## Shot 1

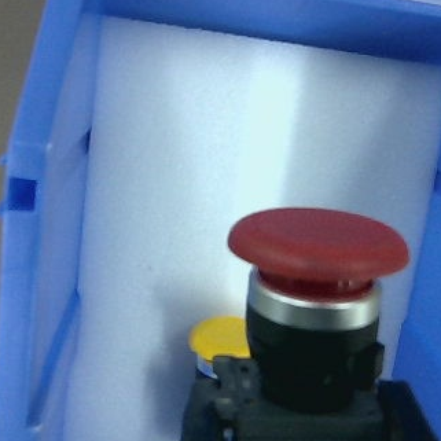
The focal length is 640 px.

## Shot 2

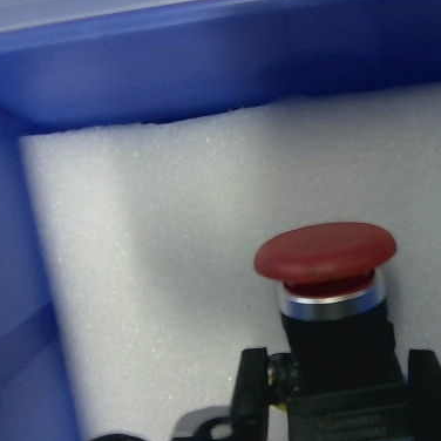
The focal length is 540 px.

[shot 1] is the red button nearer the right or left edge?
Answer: right
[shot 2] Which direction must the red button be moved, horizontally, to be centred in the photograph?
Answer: left
